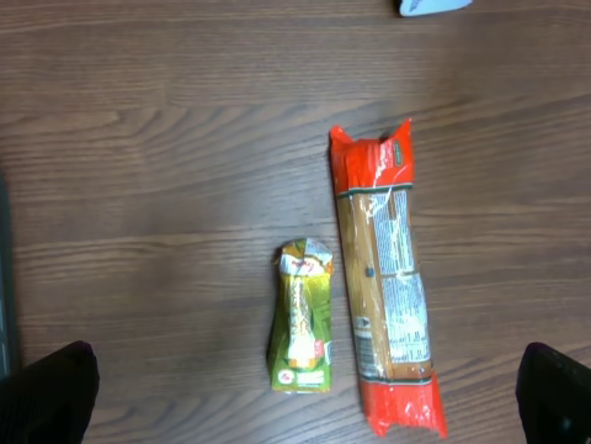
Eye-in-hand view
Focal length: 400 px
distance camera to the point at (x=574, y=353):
44.1 cm
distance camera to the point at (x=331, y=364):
40.7 cm
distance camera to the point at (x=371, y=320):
37.2 cm
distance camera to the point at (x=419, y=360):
36.6 cm
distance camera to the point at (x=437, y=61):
43.3 cm
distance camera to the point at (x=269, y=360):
38.4 cm
